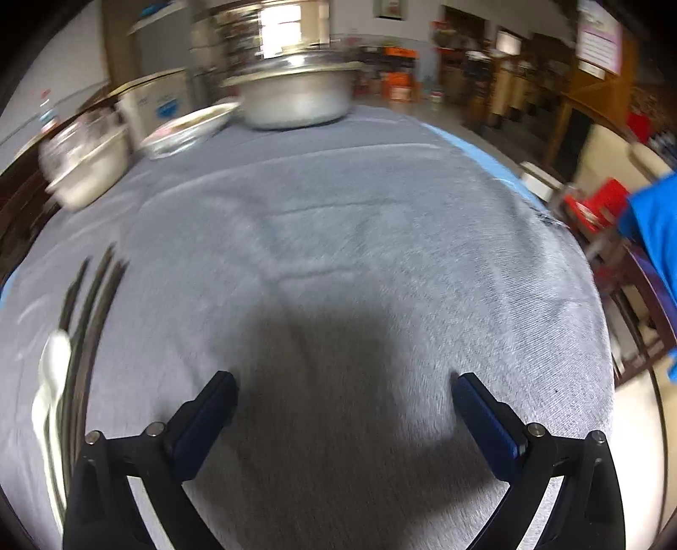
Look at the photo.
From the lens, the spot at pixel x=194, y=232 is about 7.1 inches away.
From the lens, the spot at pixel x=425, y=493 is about 3.3 inches away.
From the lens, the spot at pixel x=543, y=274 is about 6.0 inches away.
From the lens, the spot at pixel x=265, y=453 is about 3.7 inches away.
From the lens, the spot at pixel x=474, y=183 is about 8.8 inches away.
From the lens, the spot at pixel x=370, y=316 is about 5.4 inches away.
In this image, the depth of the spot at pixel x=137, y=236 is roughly 7.3 inches.
